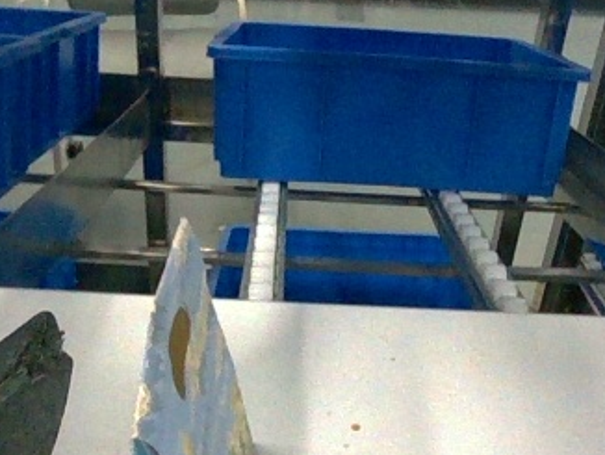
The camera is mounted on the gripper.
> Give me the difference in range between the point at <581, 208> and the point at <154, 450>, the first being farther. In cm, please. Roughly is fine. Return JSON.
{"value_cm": 74}
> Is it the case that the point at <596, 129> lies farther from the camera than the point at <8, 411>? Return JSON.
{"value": true}
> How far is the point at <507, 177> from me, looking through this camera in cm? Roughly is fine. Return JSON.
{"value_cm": 95}
